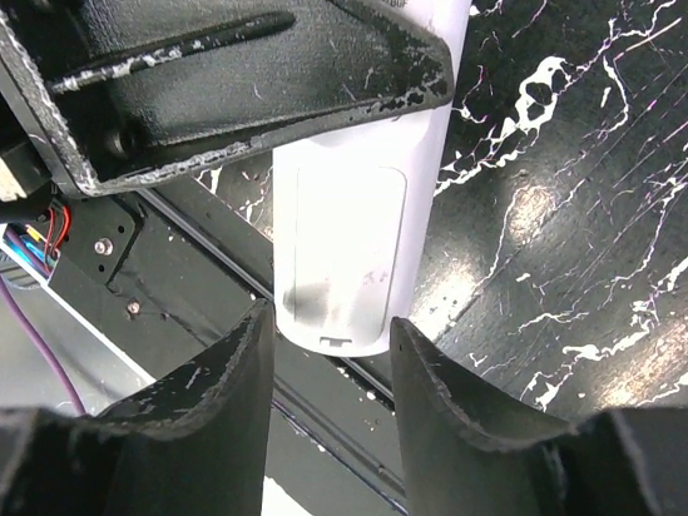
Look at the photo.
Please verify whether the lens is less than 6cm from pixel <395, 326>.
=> no
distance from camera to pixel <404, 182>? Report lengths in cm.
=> roughly 12.4cm
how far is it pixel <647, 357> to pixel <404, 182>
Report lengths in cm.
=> roughly 25.8cm
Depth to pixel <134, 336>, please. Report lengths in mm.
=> roughly 405mm
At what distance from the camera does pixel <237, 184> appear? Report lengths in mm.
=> roughly 356mm
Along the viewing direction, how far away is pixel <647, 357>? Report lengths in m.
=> roughly 0.299m
